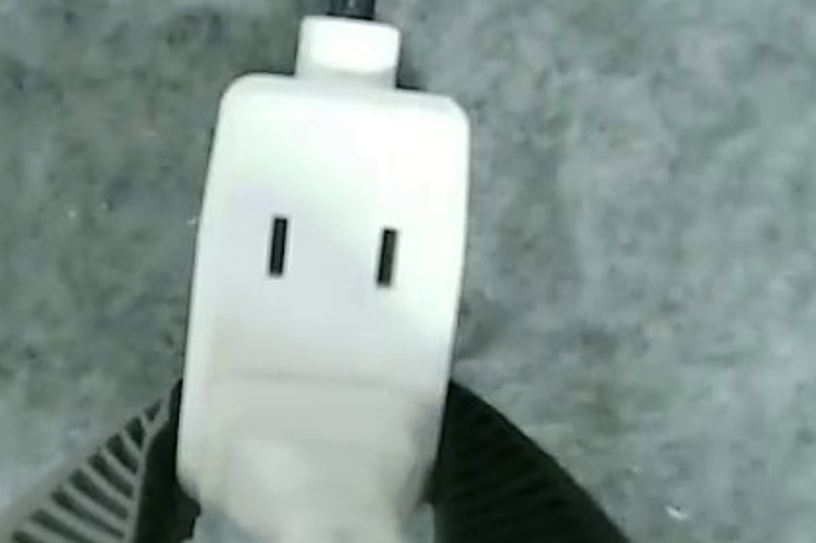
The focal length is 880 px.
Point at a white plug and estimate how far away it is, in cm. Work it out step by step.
Pixel: (328, 339)
Endpoints: (190, 326), (450, 350)
Size in pixels = sqrt((450 - 190)**2 + (350 - 326)**2) = 261 px
Real size ~ 3.4 cm
Depth = focal length * real size / size in pixels = 880 * 3.4 / 261 = 11.5 cm
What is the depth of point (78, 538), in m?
0.092
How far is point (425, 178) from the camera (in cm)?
11.4
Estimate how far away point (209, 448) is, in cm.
10.4
